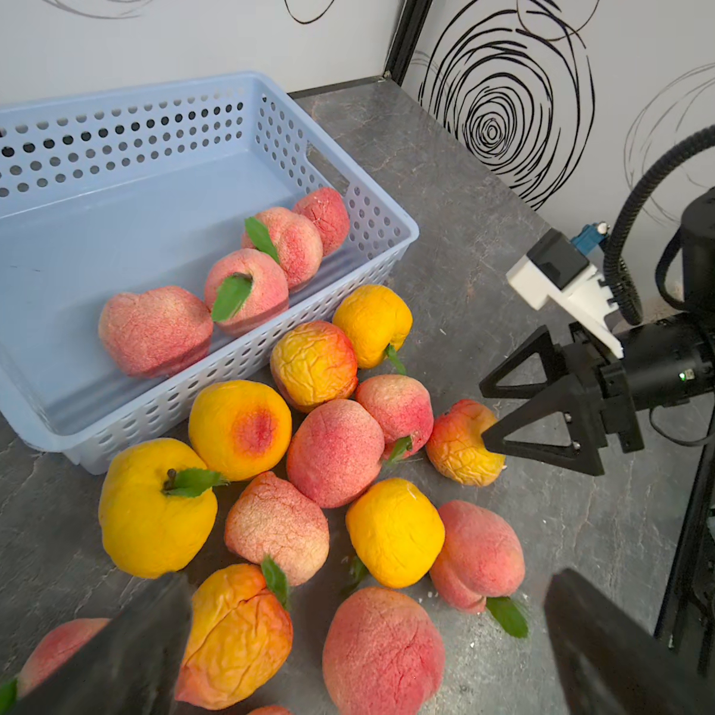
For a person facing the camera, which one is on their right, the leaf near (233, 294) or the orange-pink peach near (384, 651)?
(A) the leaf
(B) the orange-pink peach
A
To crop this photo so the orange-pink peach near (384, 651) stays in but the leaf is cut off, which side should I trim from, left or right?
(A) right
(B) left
B
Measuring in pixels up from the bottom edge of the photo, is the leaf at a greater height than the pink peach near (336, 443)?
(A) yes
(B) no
A
